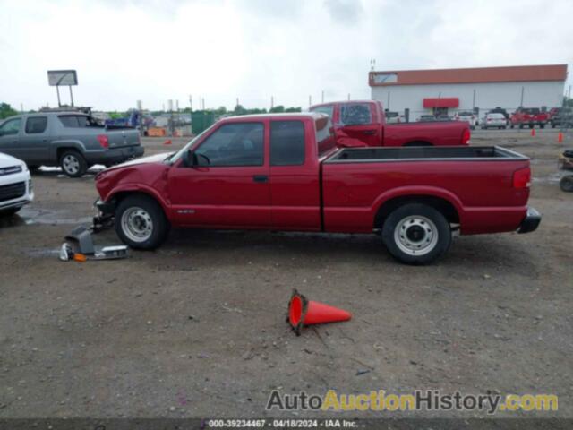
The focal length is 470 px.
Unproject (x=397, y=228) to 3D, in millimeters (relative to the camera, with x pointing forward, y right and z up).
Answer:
(5422, 1290, -161)

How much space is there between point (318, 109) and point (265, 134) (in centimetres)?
577

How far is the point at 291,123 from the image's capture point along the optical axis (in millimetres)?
5684

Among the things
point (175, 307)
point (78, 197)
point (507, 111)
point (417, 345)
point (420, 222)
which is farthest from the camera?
point (507, 111)

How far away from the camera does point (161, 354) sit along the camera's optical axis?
145 inches

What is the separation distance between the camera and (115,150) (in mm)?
12984

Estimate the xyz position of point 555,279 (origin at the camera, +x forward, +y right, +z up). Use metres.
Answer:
(5.07, 2.91, -0.70)

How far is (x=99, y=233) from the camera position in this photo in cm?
718

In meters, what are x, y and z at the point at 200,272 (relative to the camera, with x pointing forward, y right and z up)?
(5.44, -1.00, -0.67)

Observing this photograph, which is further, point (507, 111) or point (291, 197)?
point (507, 111)

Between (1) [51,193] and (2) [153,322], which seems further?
(1) [51,193]

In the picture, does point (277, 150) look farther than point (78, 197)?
No

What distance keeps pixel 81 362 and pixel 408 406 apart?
2.43 metres

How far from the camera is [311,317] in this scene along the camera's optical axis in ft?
13.3

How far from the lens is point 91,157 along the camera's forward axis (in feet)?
41.8

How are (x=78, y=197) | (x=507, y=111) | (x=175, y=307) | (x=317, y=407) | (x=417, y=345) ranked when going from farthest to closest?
1. (x=507, y=111)
2. (x=78, y=197)
3. (x=175, y=307)
4. (x=417, y=345)
5. (x=317, y=407)

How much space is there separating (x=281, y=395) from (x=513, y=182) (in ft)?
11.4

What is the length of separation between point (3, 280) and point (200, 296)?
2.39m

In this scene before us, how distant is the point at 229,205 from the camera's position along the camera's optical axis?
19.0 feet

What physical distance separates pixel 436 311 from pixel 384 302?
0.49 m

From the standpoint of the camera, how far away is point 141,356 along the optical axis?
3.65 m

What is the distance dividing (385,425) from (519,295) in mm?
2566

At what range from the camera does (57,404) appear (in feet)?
10.2
